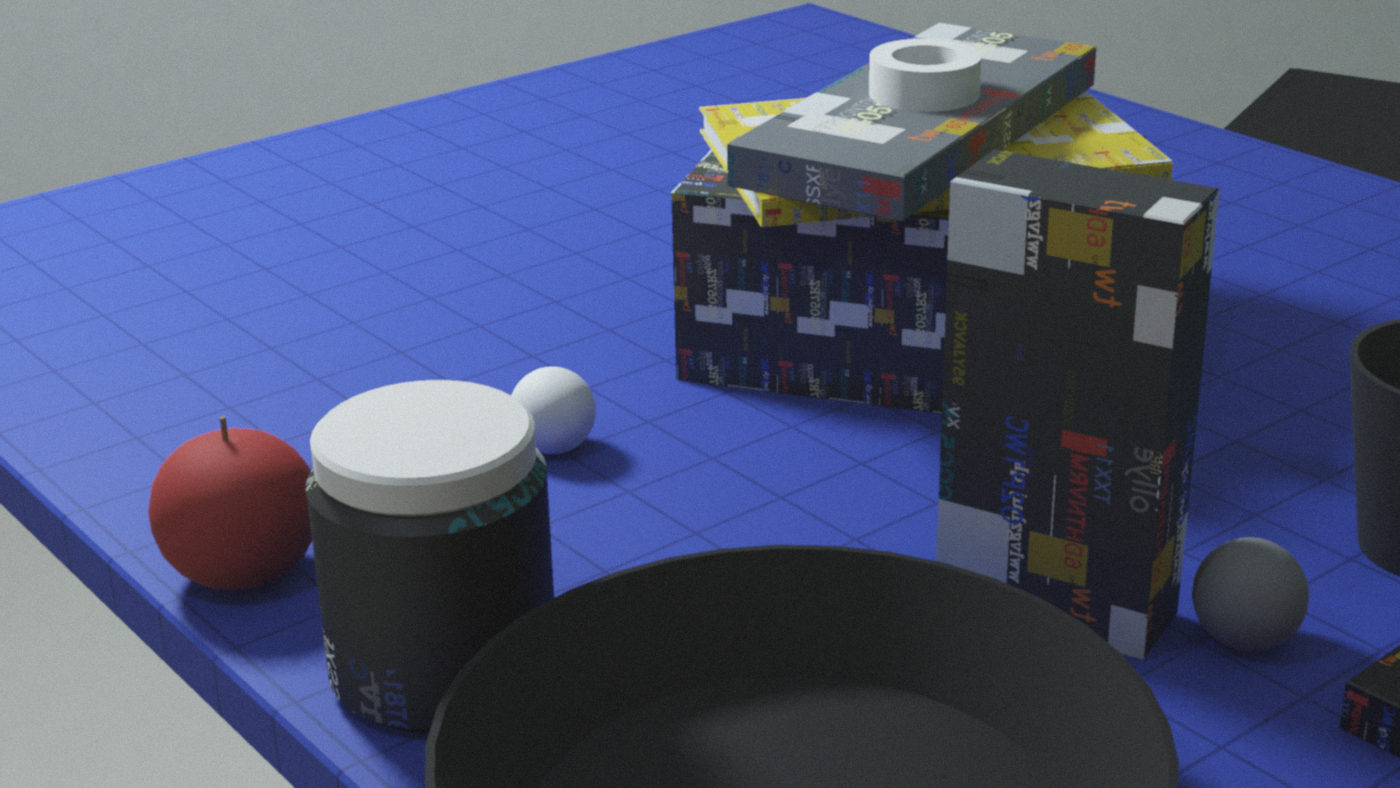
**Question:** Which one is farther, camera-wise: the point at (864, 257) or the point at (654, 672)?
**Answer:** The point at (864, 257)

**Question:** Please determine whether the point at (935, 404) is closer to the camera than the ball at pixel (1250, 594).
**Answer:** No

**Question:** What is the distance between the camera and the box at pixel (1074, 385)?
**Answer:** 744 mm

**Question:** What's the distance from my viewpoint to the point at (619, 111)?
**Answer:** 1367 mm

**Question:** What distance separates the point at (681, 170) from the camera?
**Answer:** 1264 mm

**Question:** I want to know how far the point at (1068, 302) is from the camera.
**Answer:** 732 mm

**Question:** i need the depth for the point at (786, 321)
**Answer:** 967 mm

